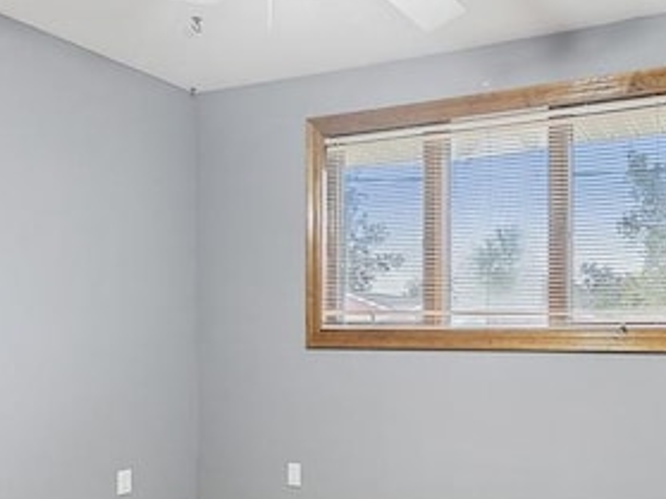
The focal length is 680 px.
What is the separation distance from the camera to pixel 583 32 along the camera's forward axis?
2.81m

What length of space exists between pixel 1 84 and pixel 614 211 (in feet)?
8.25

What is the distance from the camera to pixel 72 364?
327 centimetres

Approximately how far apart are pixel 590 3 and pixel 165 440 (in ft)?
9.30

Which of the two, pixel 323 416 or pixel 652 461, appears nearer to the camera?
pixel 652 461

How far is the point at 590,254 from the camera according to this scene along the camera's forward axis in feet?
8.83

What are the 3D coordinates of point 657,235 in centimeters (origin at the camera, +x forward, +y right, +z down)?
(255, 129, -6)

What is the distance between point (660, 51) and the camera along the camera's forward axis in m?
2.61

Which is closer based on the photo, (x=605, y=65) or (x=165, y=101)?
(x=605, y=65)

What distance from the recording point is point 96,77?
351 centimetres

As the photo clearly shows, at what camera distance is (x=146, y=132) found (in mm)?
3719

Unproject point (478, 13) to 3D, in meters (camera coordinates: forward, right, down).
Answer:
(2.75, 0.59, -0.92)

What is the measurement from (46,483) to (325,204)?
68.5 inches

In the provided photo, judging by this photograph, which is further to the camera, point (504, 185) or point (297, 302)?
point (297, 302)

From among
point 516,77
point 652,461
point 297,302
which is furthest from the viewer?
point 297,302

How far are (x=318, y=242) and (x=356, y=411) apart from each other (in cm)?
85

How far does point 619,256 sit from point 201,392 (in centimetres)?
230

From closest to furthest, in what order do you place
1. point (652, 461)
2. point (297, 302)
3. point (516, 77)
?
point (652, 461) < point (516, 77) < point (297, 302)

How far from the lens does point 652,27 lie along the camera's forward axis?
2.63 meters

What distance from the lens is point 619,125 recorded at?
2686 mm

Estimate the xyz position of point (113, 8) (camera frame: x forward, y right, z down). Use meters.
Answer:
(3.03, -0.81, -0.91)

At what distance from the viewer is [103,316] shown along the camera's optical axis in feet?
11.2

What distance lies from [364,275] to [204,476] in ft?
4.62
